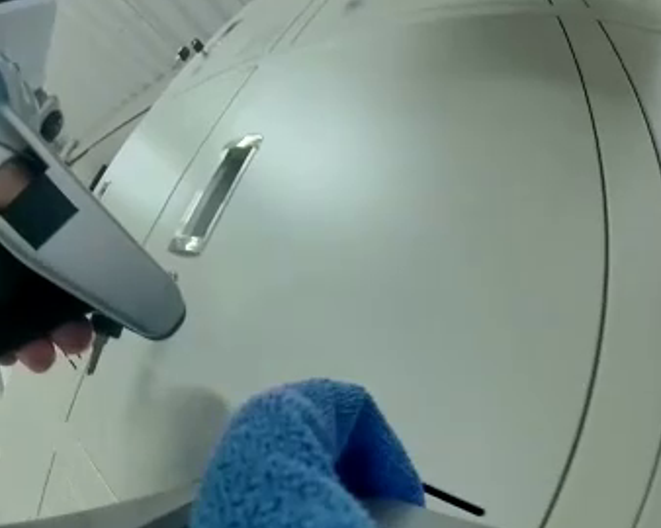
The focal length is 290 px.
[request] depth of the spot at pixel (26, 474)
Measure in mm. Format: JSON
[reply] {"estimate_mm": 153}
[request] Work out which of the spot at pixel (143, 108) and the spot at pixel (237, 323) is closer to the camera. Format: JSON
[reply] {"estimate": "spot at pixel (237, 323)"}
[request] Range to the spot at pixel (247, 396), in mm? Format: JSON
[reply] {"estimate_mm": 122}
[request] If you stretched a string from the spot at pixel (282, 63) straight to the spot at pixel (487, 372), how long would it be, in mm? Format: JSON
[reply] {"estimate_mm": 328}
[request] which is deeper the spot at pixel (282, 63) or the spot at pixel (487, 372)
Format: JSON
[reply] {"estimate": "spot at pixel (282, 63)"}
